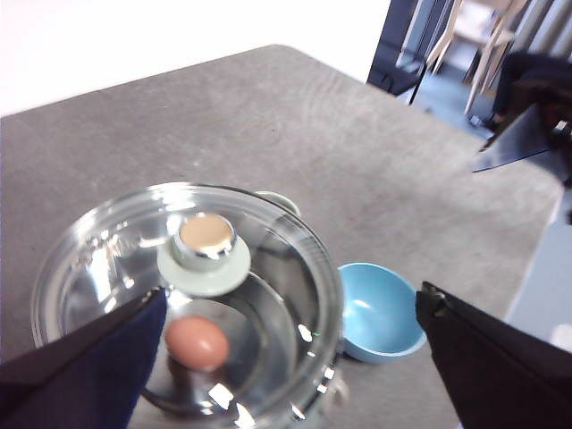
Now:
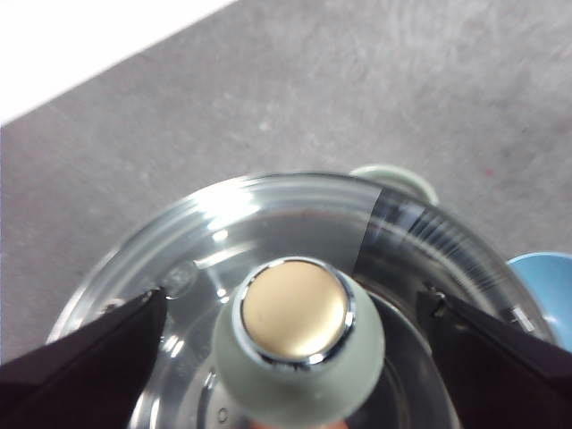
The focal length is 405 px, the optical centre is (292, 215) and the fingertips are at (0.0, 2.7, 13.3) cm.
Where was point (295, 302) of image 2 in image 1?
[208, 233]
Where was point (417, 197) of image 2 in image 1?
[286, 209]
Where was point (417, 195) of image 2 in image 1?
[287, 208]
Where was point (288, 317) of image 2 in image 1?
[203, 238]
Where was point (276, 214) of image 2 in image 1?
[204, 210]
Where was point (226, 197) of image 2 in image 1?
[171, 194]
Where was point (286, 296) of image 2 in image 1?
[203, 230]
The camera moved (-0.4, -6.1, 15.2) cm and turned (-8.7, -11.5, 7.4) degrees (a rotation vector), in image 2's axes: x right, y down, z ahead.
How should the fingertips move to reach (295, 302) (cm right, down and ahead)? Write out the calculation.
In image 1: (208, 233)
Lens distortion: small
Without the rotation = (208, 233) rotated by (8.7, 11.5, -7.4) degrees = (289, 177)
Disparity in y = 177 - 302 = -125 px
Pixels from centre = 177 - 215 = -38 px
Depth = (focal length * move down - pixels from centre * move ahead) / disparity = (405 * (-6.1) - (-38) * 15.2) / (-125) = (-2470.5 - (-577.6)) / (-125) = -1892.9 / (-125) = 15.1 cm
Right of the camera = (x - centre x) * depth / focal length = (295 - 292) * 15.1 / 405 = 0.1 cm
Down from the camera = (y - centre y) * depth / focal length = (302 - 215) * 15.1 / 405 = 3.2 cm
Offset = (right, down, depth) - fingertips = (0.1, 3.2, 15.1) - (0.0, 2.7, 13.3) = (0.1, 0.5, 1.8) cm
Would closing now pinch that exact spot? no
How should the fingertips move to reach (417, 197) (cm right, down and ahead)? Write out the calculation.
In image 1: (286, 209)
Lens distortion: small
Without the rotation = (286, 209) rotated by (8.7, 11.5, -7.4) degrees = (364, 142)
Disparity in y = 142 - 197 = -55 px
Pixels from centre = 142 - 215 = -73 px
Depth = (focal length * move down - pixels from centre * move ahead) / disparity = (405 * (-6.1) - (-73) * 15.2) / (-55) = (-2470.5 - (-1109.6)) / (-55) = -1360.9 / (-55) = 24.7 cm
Right of the camera = (x - centre x) * depth / focal length = (417 - 292) * 24.7 / 405 = 7.6 cm
Down from the camera = (y - centre y) * depth / focal length = (197 - 215) * 24.7 / 405 = -1.1 cm
Offset = (right, down, depth) - fingertips = (7.6, -1.1, 24.7) - (0.0, 2.7, 13.3) = (7.6, -3.8, 11.4) cm
Would closing now pinch that exact spot? no
